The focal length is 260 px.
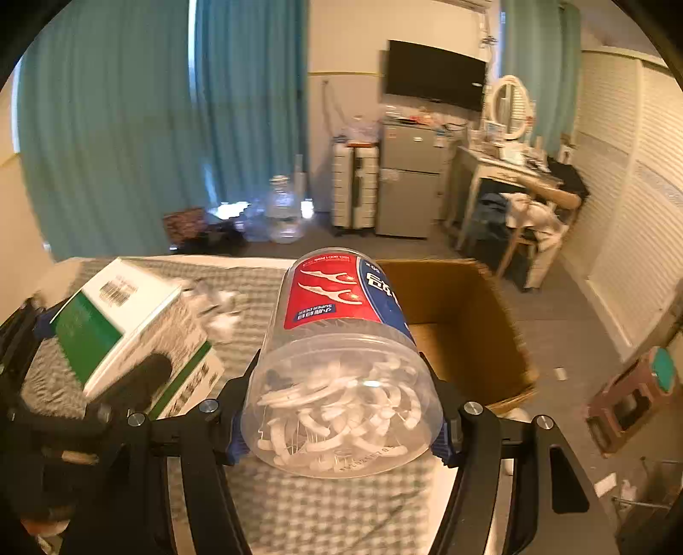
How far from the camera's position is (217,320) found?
434mm

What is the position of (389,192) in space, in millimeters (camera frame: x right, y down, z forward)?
(310, -603, 1615)

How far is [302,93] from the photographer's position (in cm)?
154.8

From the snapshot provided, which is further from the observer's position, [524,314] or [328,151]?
[328,151]

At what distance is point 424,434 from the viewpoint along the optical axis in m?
0.068

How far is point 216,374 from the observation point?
0.144 m

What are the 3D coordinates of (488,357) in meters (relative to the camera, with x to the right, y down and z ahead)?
(0.219, 0.107, 0.340)

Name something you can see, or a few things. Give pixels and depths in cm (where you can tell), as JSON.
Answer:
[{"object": "cloth-covered worktop", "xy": [320, 512]}, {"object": "carton", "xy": [461, 325], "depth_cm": 43.1}, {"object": "jar", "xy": [342, 367], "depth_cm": 6.7}, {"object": "fridge", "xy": [410, 192], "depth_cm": 161.2}, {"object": "floor", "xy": [555, 325], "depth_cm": 121.6}]

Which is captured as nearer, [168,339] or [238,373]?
[168,339]

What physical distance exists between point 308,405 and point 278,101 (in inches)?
85.28

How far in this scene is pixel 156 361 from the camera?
97 millimetres

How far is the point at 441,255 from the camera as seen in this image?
1.718 m

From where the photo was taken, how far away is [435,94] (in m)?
1.400

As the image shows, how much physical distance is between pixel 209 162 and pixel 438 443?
2454mm

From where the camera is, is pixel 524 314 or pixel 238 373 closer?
pixel 238 373

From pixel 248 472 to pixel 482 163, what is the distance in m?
1.791

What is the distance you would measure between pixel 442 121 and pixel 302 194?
125.4 cm

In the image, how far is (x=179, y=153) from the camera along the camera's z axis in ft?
5.062
